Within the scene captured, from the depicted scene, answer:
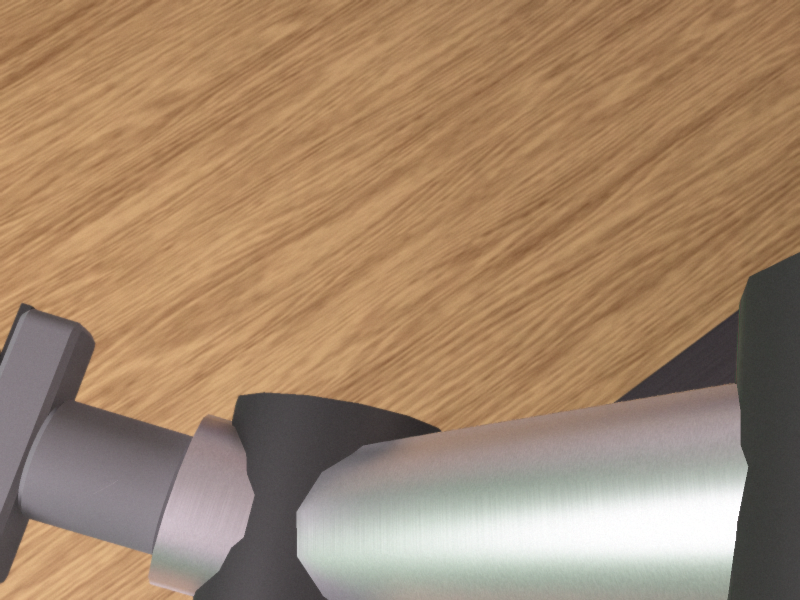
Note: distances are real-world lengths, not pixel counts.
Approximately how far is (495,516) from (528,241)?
1394mm

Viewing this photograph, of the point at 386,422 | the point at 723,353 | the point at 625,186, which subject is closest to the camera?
the point at 386,422

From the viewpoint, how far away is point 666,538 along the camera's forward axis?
27.5 cm

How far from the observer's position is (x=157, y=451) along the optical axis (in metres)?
0.426

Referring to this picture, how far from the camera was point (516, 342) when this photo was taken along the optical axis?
1.632 m

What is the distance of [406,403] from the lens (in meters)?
1.599

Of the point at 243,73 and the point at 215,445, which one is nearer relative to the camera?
the point at 215,445

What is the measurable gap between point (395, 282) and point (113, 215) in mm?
538

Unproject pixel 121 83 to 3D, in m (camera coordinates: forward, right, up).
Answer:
(1.793, -0.540, 0.420)

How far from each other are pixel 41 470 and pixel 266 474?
3.96 inches

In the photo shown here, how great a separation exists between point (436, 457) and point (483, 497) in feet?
0.116

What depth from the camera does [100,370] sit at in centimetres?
161.9

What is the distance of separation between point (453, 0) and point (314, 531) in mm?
1622

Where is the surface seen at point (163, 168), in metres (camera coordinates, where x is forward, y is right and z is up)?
(1.737, -0.444, 0.247)

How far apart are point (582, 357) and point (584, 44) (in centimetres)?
63.4

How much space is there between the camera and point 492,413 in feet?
5.227

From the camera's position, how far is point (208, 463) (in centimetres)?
41.5

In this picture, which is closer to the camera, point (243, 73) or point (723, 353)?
point (723, 353)

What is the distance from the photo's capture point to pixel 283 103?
1.778 meters

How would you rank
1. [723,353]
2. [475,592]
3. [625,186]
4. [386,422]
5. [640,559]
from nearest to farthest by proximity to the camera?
[640,559]
[475,592]
[386,422]
[723,353]
[625,186]

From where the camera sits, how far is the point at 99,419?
1.417 ft

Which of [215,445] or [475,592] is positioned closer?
[475,592]

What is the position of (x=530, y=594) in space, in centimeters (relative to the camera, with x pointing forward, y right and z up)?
(31.5, 4.4, -10.0)
